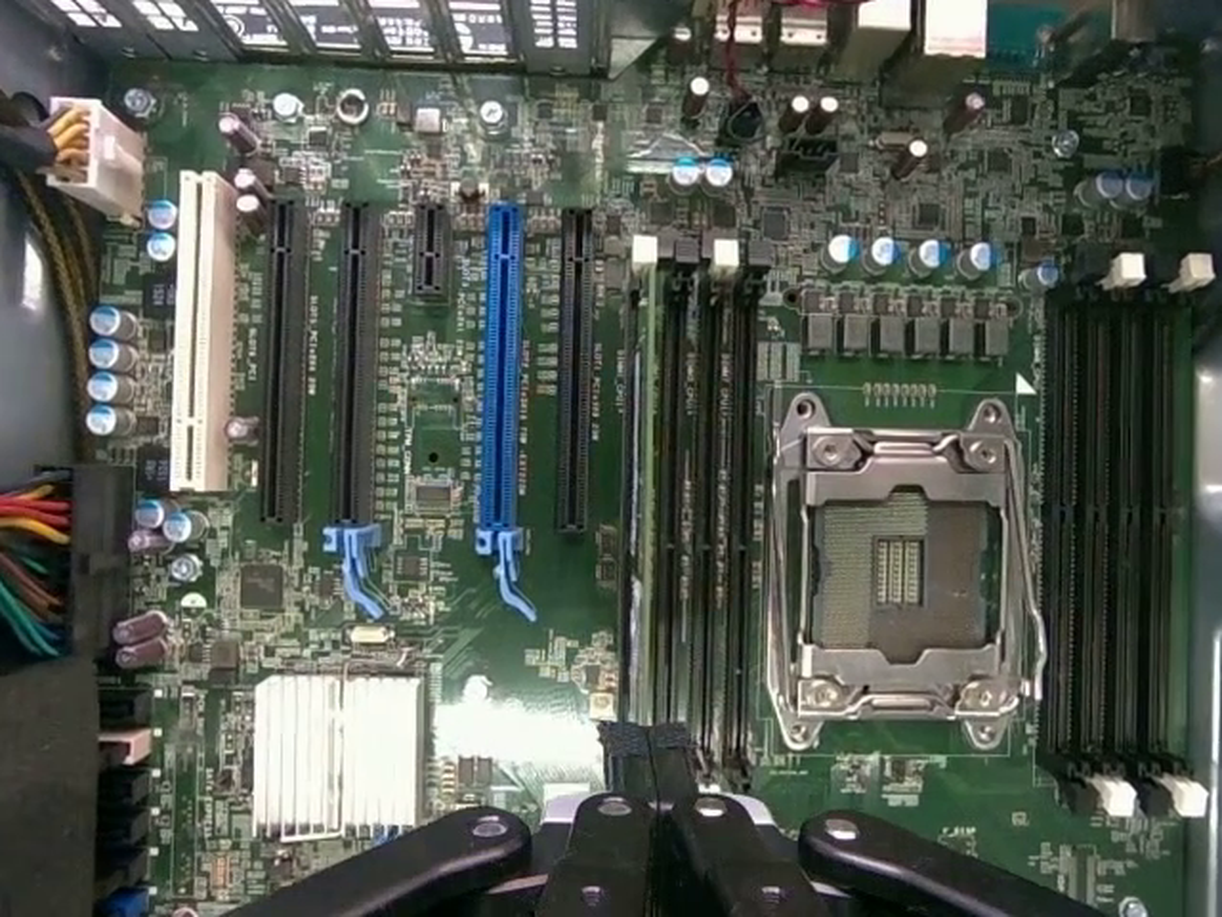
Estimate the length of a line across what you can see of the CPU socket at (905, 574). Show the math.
Physical span ≈ 8.4 cm
Endpoints: (905, 430), (905, 717)
Span in pixels = 717 - 430 = 287 px
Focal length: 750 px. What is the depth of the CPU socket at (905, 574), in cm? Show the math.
Distance = focal length × physical span / span in pixels = 750 × 8.4 / 287 = 22.0 cm
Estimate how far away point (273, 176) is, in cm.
21.8
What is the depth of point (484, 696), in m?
0.22
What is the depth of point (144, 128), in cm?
21.7
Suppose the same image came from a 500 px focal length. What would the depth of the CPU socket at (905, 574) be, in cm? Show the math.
Distance = focal length × physical span / span in pixels = 500 × 8.4 / 287 = 14.6 cm
